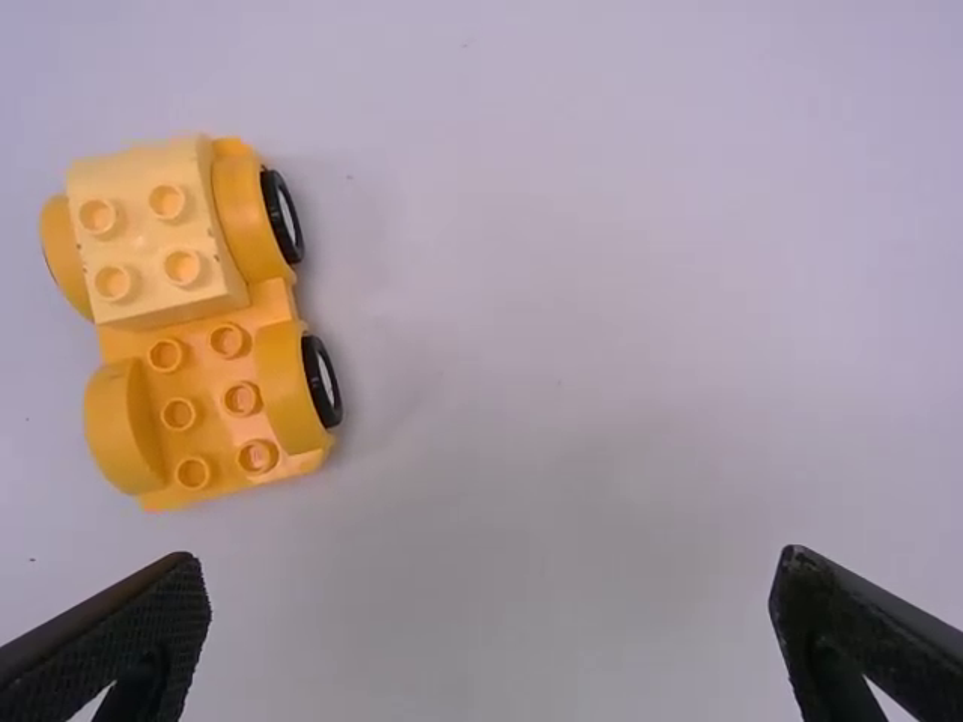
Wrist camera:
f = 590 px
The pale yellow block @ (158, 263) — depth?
13.9 centimeters
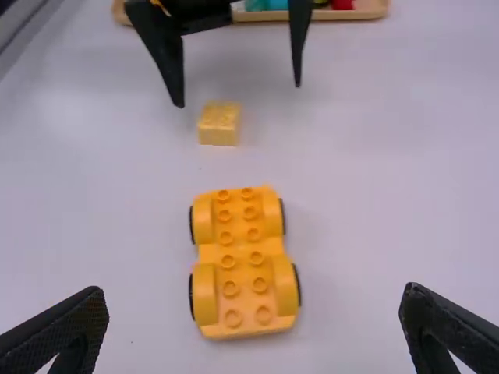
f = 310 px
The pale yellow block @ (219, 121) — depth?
26.1 centimeters
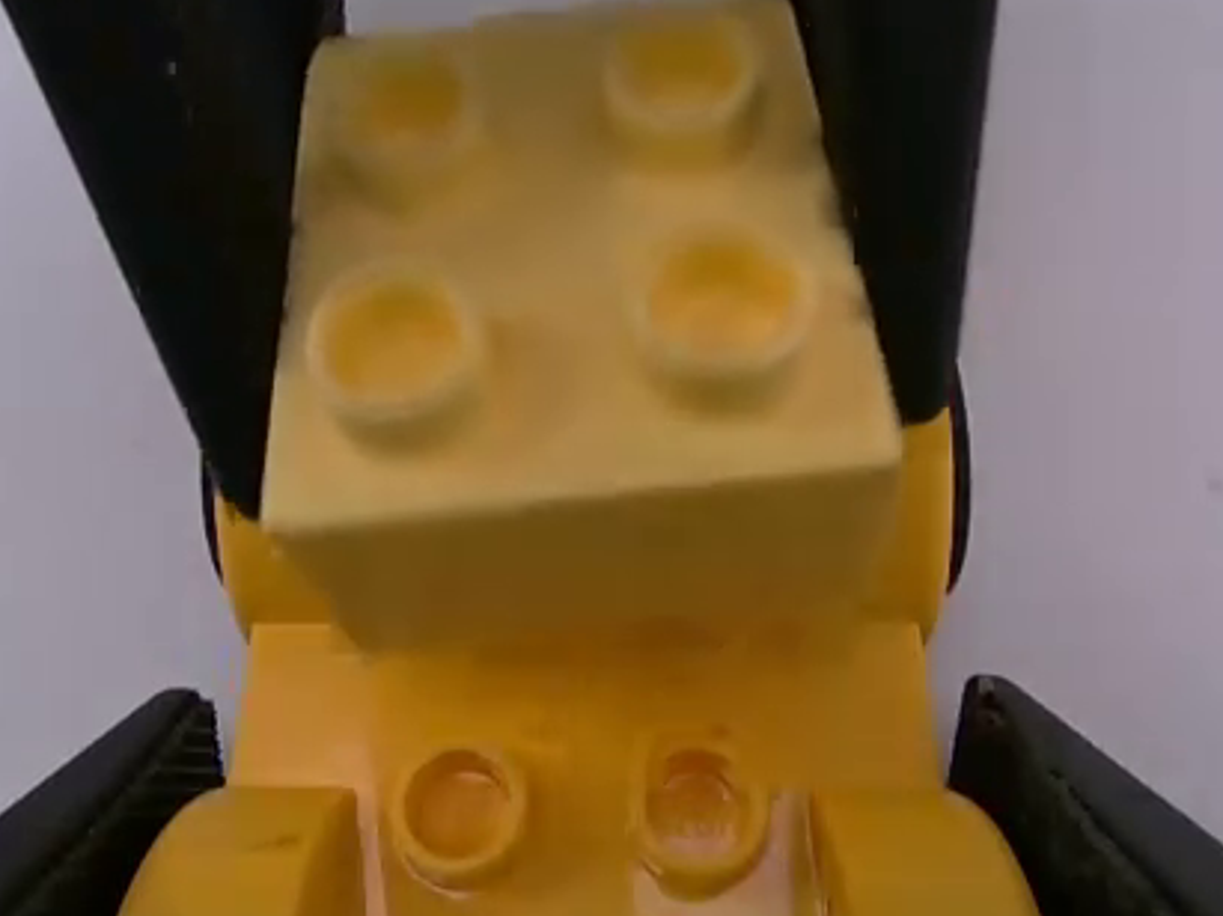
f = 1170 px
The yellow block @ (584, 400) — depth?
6.4 centimeters
